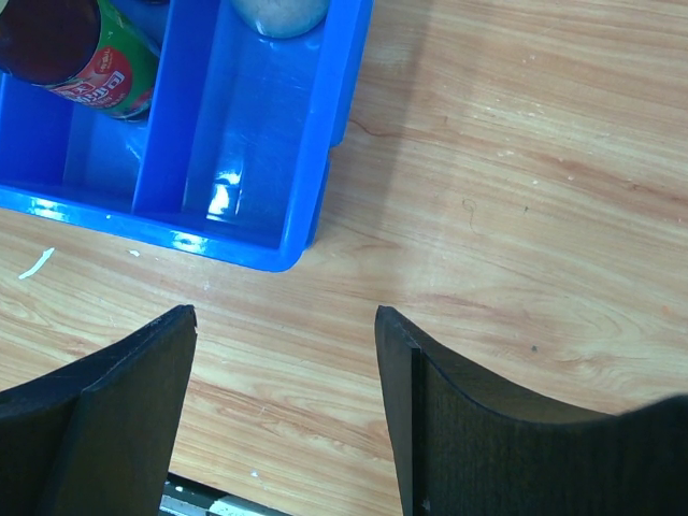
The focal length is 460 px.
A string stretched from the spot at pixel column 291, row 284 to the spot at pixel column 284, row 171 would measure 2.7 inches.
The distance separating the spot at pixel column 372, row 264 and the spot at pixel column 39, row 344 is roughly 9.2 inches.
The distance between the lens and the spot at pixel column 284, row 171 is 10.9 inches.
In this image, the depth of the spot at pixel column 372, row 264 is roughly 11.1 inches.
